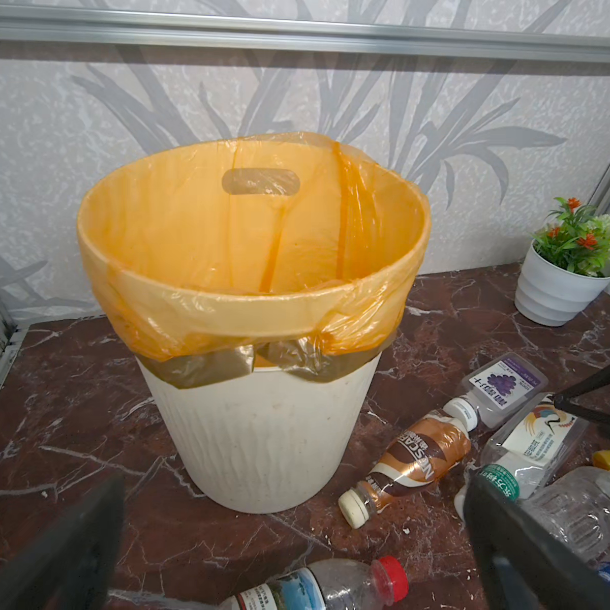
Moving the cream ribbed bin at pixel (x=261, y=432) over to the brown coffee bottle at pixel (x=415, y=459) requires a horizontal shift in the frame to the right.
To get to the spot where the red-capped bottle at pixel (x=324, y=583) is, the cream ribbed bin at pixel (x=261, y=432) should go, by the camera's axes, 5.1 cm right, 12.4 cm down and 1.9 cm forward.
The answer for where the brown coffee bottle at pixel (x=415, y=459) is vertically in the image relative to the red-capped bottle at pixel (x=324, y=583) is up.
